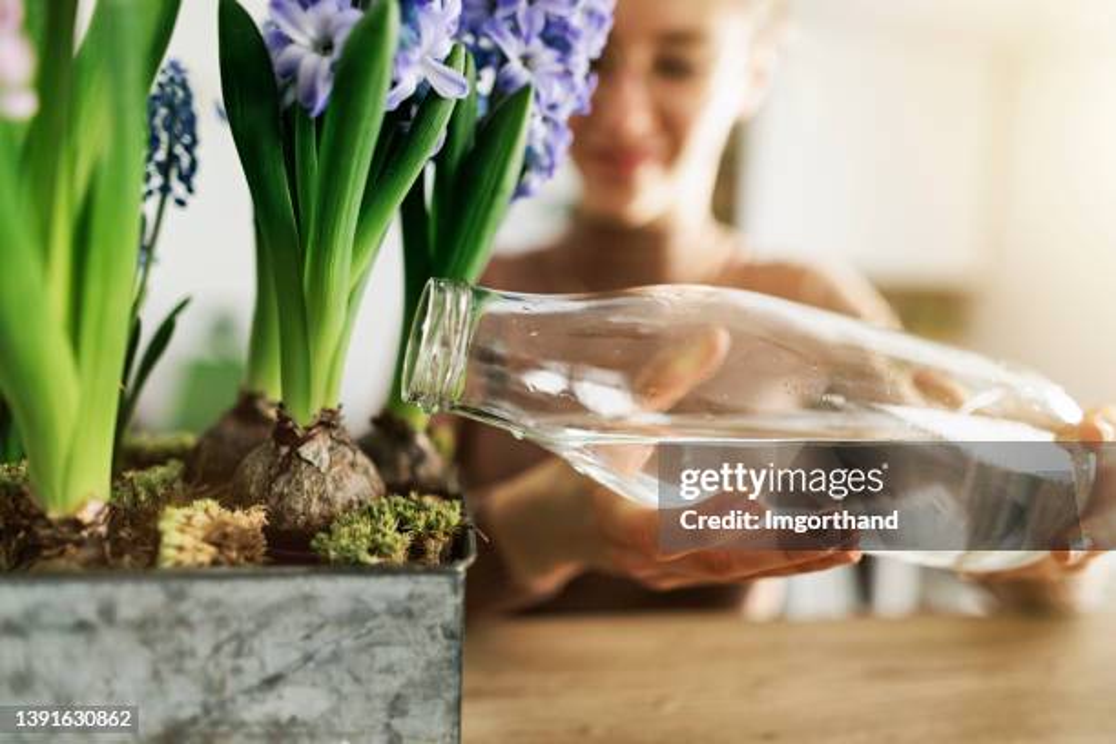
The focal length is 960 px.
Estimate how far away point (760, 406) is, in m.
0.446
